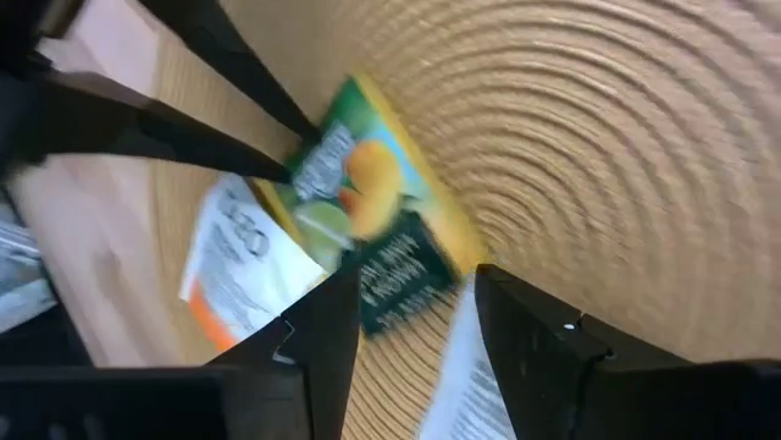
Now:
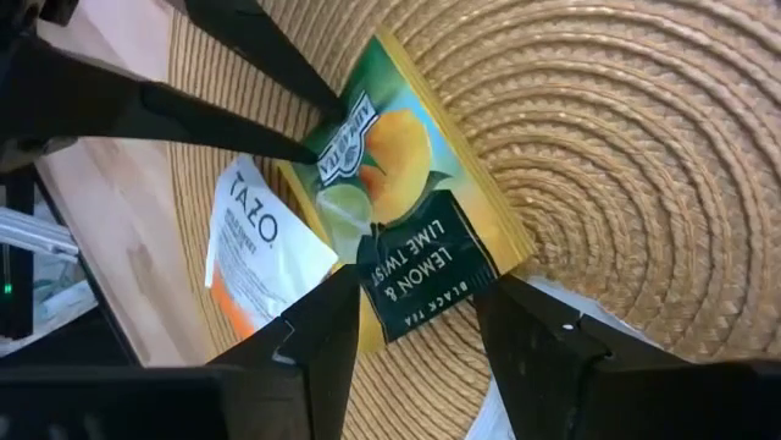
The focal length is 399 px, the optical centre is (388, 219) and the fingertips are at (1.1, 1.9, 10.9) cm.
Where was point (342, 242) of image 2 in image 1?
[322, 255]
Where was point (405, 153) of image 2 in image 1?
[379, 178]
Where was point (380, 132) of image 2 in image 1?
[356, 159]
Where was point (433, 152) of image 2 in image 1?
[404, 178]
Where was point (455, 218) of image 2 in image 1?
[425, 234]
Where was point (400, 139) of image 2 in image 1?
[375, 166]
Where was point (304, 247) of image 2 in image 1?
[291, 260]
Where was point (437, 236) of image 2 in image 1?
[412, 250]
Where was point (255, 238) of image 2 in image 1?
[243, 252]
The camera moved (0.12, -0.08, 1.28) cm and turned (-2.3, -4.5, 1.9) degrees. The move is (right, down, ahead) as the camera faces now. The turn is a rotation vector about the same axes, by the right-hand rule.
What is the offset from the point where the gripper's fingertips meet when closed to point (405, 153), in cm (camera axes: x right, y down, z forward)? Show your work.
Same point in image 1: (379, 178)
Lens distortion: small
Without the rotation = (379, 178) rotated by (2.3, 4.5, -1.9) degrees = (409, 161)
Shift in y = 161 − 153 = 8 px, too small to triangulate
Depth by eye ≈ 10.8 cm
Right of the camera = (x − centre x) × depth / focal length = (405 − 388) × 10.8 / 399 = 0.5 cm
Down from the camera = (y − centre y) × depth / focal length = (153 − 219) × 10.8 / 399 = -1.8 cm
Offset = (right, down, depth) − fingertips = (0.5, -1.8, 10.8) − (1.1, 1.9, 10.9) = (-0.6, -3.7, -0.1) cm
Between the fingers? no
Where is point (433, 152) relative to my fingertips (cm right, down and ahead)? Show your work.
Same point in image 1: (404, 178)
Lens distortion: small
Without the rotation = (404, 178) rotated by (2.3, 4.5, -1.9) degrees = (434, 160)
Shift in y = 160 − 152 = 8 px, too small to triangulate
Depth by eye ≈ 10.3 cm
Right of the camera = (x − centre x) × depth / focal length = (433 − 388) × 10.3 / 399 = 1.2 cm
Down from the camera = (y − centre y) × depth / focal length = (152 − 219) × 10.3 / 399 = -1.7 cm
Offset = (right, down, depth) − fingertips = (1.2, -1.7, 10.3) − (1.1, 1.9, 10.9) = (0.1, -3.6, -0.6) cm
Between the fingers? no
